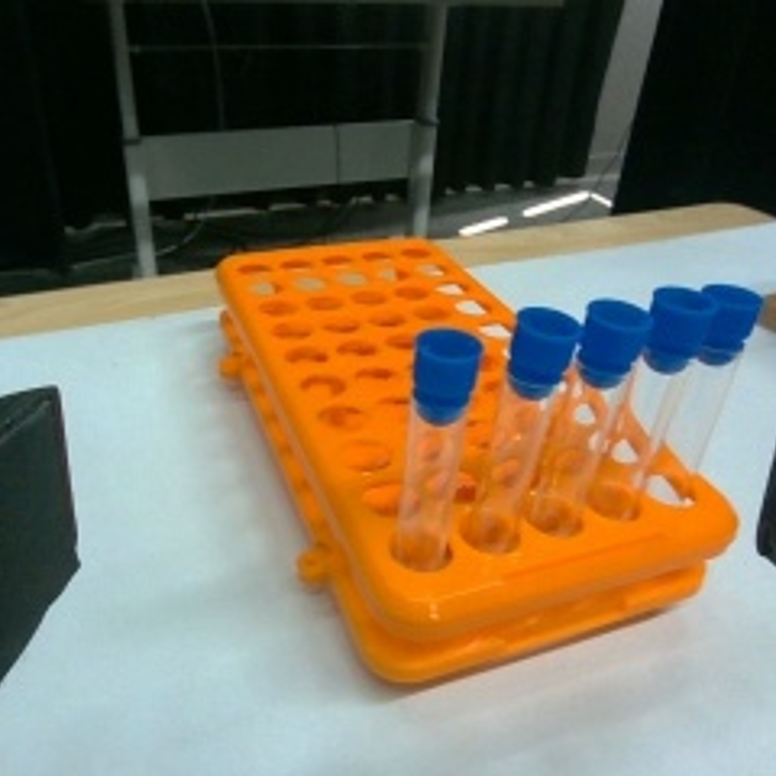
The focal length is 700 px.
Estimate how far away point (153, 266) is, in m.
1.744
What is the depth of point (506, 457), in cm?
19.1
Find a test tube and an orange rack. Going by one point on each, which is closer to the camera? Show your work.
Test tube: at (447, 347), depth ~ 16.5 cm
Orange rack: at (331, 305), depth ~ 33.9 cm
Comparison: 16.5 < 33.9
Closer to the camera: test tube
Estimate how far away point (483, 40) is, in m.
2.222
